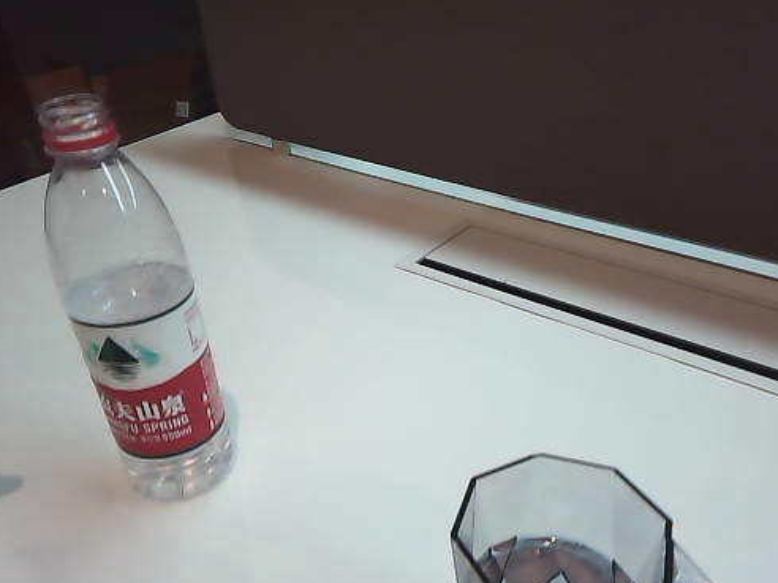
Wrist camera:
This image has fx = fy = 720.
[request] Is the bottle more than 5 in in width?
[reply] no
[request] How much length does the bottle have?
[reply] ~9 in
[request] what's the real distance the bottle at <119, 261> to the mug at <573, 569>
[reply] ~10 in
